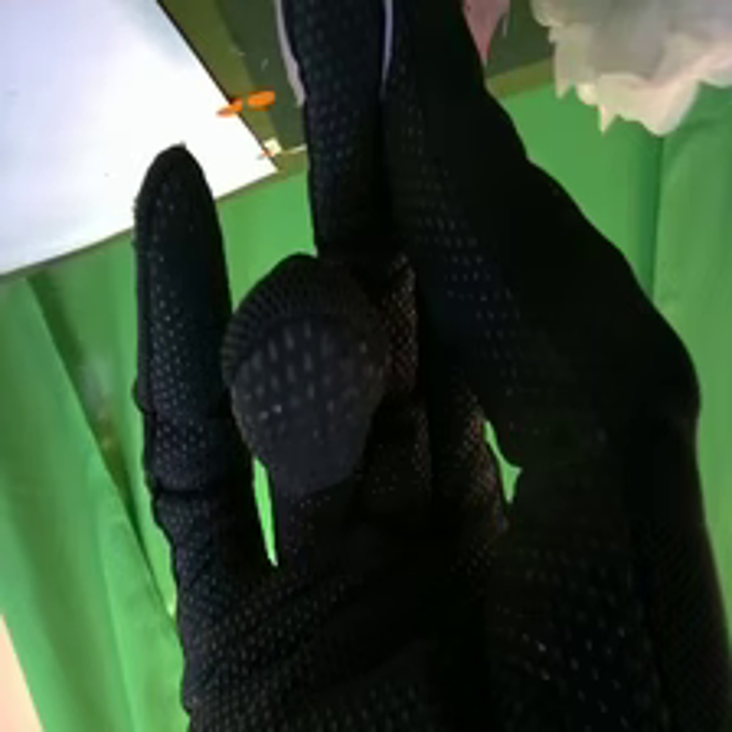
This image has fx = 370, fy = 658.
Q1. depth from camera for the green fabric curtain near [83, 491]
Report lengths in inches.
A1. 28.4in

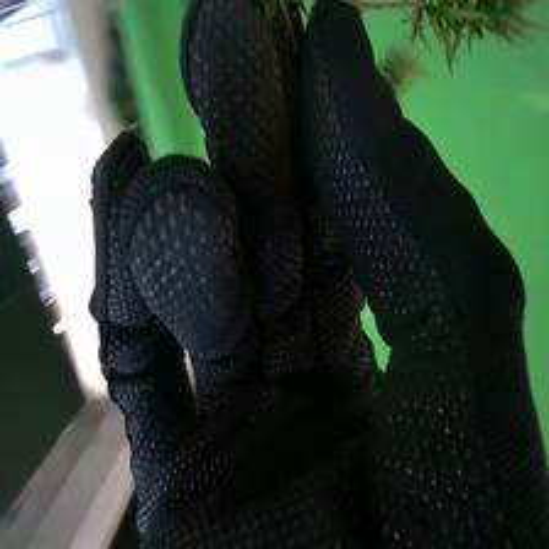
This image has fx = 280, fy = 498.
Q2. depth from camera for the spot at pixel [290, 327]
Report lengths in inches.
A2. 3.7in

